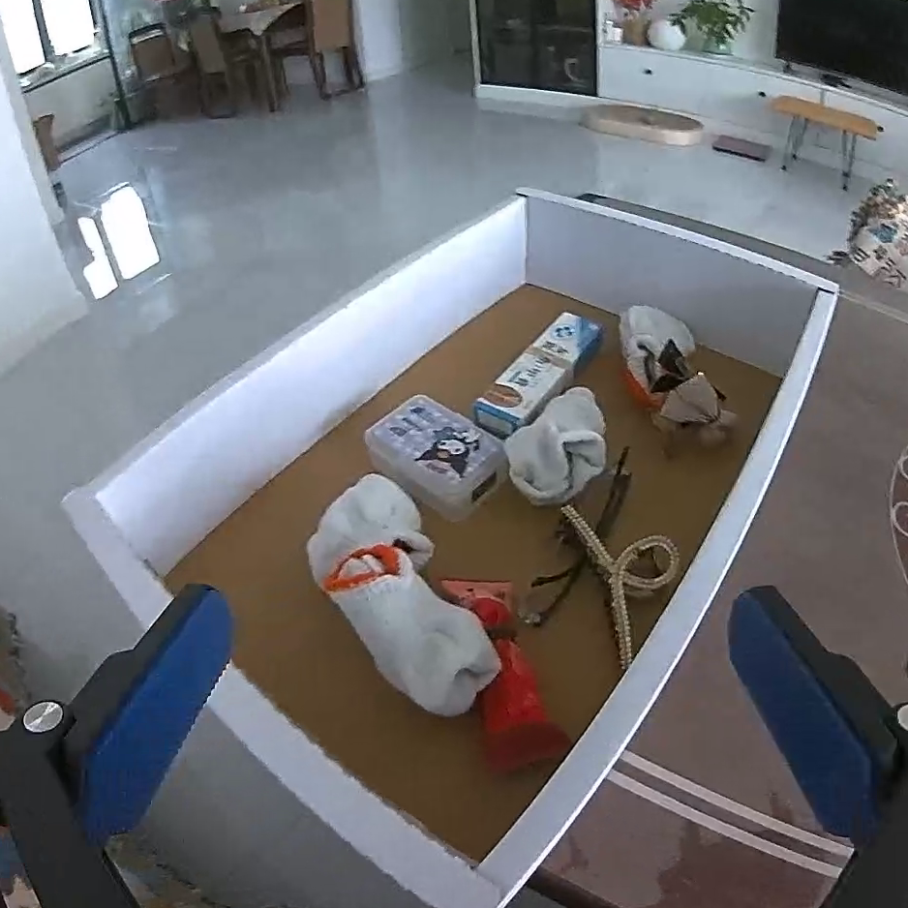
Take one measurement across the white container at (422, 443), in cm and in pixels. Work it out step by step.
Physical span ≈ 9.3 cm
Edges: (384, 417), (490, 494)
Span in the image = √((490 - 384)² + (494 - 417)²) = 131 px
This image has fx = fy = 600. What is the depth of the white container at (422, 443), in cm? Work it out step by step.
Depth = focal length × physical span / span in the image = 600 × 9.3 / 131 = 42.6 cm
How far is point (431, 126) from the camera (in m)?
2.906
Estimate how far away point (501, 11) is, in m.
2.859
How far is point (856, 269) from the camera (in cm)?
80.1
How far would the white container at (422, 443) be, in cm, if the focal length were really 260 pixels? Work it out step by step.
Depth = focal length × physical span / span in the image = 260 × 9.3 / 131 = 18.5 cm
